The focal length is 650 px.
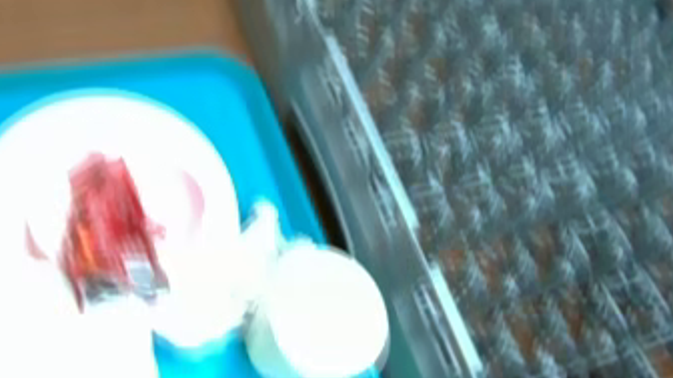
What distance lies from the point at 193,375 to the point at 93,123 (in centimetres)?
19.4

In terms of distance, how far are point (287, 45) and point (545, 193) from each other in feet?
0.848

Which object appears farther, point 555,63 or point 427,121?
point 555,63

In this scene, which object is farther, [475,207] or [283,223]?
[475,207]

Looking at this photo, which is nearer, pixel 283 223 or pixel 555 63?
pixel 283 223

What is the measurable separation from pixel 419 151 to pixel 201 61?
7.97 inches

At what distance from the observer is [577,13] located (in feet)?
2.412

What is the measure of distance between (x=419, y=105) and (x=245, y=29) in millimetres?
173

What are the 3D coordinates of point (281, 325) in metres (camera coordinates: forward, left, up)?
(0.385, 0.033, -0.080)

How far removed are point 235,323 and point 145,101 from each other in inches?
7.78

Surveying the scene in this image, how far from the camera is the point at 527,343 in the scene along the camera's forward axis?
53.2 centimetres

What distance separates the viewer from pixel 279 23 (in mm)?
539

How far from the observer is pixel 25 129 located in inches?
17.32

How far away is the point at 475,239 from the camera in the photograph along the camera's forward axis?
22.06 inches

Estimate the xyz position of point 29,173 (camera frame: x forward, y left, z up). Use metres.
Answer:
(0.433, 0.216, 0.011)

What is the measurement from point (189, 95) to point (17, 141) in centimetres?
15.0

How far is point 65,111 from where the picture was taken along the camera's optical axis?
0.457m

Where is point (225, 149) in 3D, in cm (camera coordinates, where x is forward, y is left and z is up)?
(52.4, 9.2, 3.3)

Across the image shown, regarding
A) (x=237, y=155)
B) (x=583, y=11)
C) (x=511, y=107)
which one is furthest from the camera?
(x=583, y=11)

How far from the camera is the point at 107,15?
546 mm

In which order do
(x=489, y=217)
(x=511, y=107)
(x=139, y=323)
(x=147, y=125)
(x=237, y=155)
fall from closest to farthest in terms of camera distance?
(x=139, y=323) → (x=147, y=125) → (x=237, y=155) → (x=489, y=217) → (x=511, y=107)

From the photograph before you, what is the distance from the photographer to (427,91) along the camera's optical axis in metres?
0.607

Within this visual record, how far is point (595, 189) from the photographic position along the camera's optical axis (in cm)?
61.8
